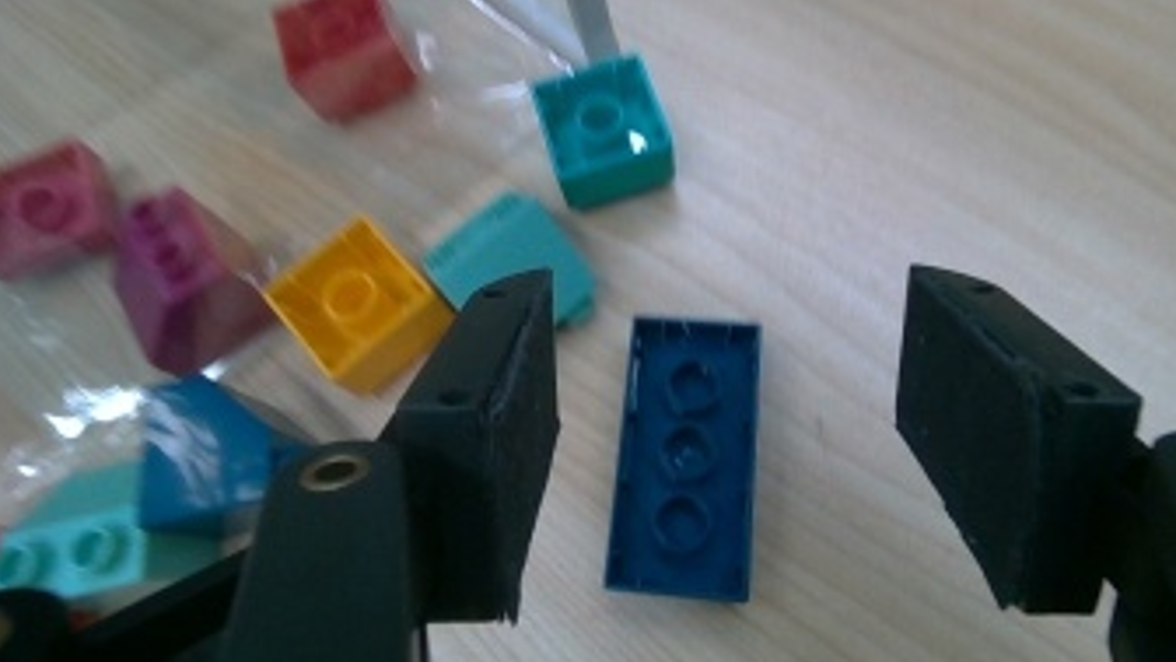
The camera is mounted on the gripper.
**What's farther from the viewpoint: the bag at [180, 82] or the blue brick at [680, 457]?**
bag

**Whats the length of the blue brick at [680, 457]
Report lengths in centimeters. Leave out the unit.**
6.2

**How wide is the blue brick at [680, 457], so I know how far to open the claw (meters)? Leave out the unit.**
0.032

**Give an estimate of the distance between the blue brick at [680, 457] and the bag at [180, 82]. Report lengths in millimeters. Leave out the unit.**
204

